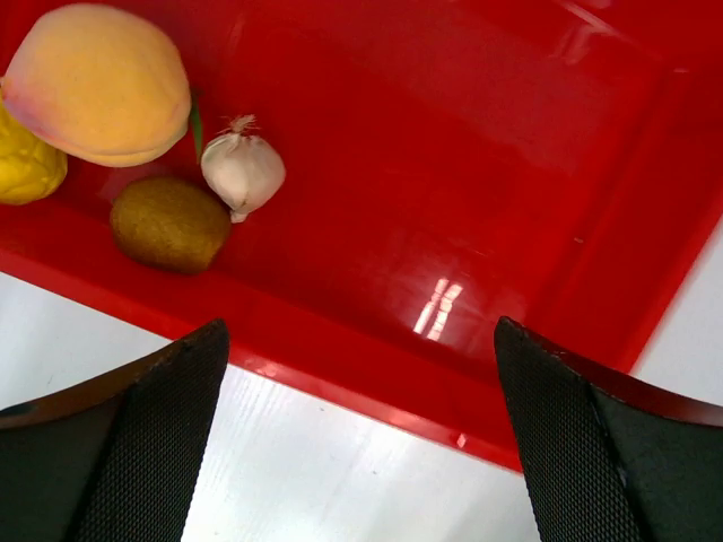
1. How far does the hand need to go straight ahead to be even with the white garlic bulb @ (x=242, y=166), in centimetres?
12.5 cm
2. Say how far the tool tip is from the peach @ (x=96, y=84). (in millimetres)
176 mm
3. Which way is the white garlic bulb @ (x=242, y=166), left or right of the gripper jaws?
left
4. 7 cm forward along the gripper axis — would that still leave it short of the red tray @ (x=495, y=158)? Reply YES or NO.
YES
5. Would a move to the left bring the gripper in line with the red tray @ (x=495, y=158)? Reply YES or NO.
NO
